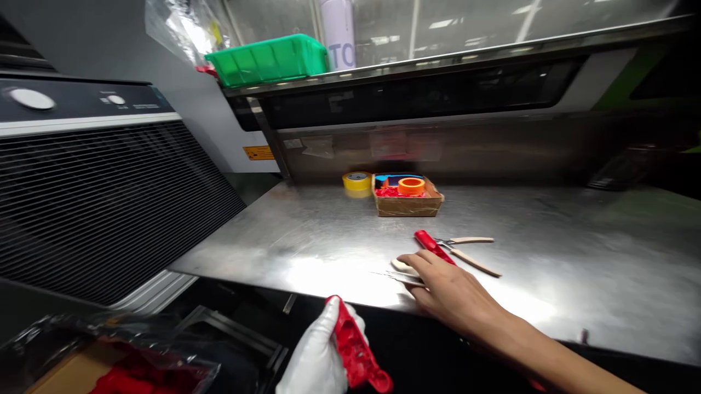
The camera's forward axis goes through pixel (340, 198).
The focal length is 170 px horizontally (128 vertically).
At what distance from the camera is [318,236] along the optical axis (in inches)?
16.91

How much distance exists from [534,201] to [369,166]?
1.658 ft

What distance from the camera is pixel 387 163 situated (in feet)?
2.12

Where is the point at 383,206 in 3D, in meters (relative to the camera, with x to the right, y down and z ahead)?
(0.112, 0.029, 0.453)

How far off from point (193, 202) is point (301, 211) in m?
0.46

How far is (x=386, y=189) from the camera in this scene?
0.59m

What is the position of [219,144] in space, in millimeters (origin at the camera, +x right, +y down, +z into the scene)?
(-580, -347, 841)

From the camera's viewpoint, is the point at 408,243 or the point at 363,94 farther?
the point at 363,94

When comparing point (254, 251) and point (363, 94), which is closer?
point (254, 251)

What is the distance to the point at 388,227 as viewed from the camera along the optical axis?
0.43 m

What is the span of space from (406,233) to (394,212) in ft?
0.26

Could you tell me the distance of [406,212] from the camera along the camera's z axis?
45.3 cm

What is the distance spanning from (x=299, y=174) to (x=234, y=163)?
0.37 meters

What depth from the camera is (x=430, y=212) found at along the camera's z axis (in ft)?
1.45

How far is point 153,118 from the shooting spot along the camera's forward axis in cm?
53.0

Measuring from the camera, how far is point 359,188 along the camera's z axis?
637mm

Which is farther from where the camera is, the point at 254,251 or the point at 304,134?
the point at 304,134

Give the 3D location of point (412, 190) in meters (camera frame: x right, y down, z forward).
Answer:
(0.225, -0.033, 0.540)

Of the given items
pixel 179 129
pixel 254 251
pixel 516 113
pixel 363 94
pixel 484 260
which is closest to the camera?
pixel 484 260

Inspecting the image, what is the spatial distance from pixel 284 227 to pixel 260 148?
508mm

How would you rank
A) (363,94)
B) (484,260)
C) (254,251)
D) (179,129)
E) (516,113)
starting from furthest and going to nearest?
(363,94)
(179,129)
(516,113)
(254,251)
(484,260)

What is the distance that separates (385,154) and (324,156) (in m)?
0.22

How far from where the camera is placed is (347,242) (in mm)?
398
